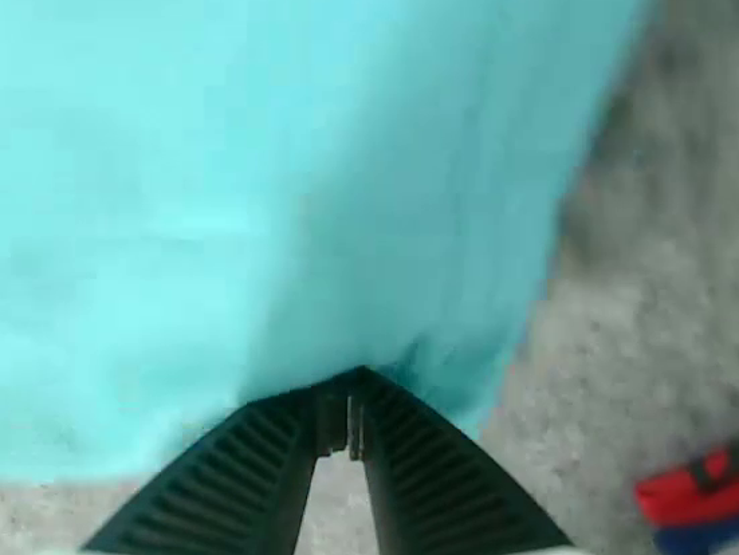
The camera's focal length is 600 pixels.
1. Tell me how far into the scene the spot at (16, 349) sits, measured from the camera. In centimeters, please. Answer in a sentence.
The spot at (16, 349) lies at roughly 14.2 centimeters from the camera.
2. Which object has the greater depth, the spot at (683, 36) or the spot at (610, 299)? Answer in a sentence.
Of the spot at (683, 36) and the spot at (610, 299), the more distant from the viewpoint is the spot at (610, 299).
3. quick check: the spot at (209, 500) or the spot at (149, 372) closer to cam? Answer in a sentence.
Between the spot at (209, 500) and the spot at (149, 372), the one that comes first in depth is the spot at (209, 500).
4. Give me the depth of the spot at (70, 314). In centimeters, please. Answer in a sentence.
From where the picture was taken, the spot at (70, 314) is about 13.8 centimeters away.
